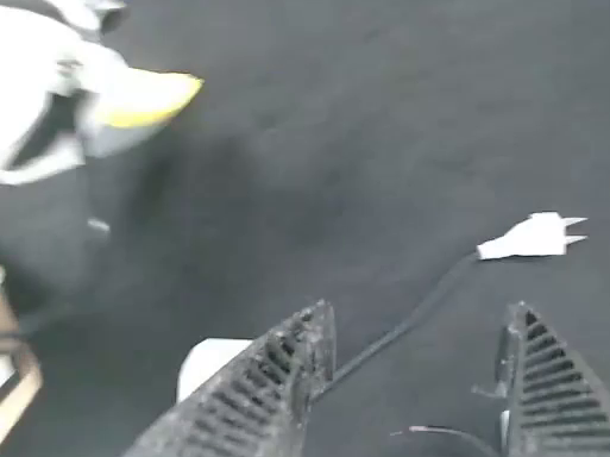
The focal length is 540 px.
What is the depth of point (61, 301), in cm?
26.5
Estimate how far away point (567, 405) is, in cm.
9.4
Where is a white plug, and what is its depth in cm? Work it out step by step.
Position in the image: (540, 236)
Endpoints: (530, 214), (533, 255)
Apparent size = √((533 − 530)² + (255 − 214)²) = 41 px
True size ≈ 2.4 cm
Distance = focal length × true size / apparent size = 540 × 2.4 / 41 = 31.6 cm
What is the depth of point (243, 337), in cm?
28.2
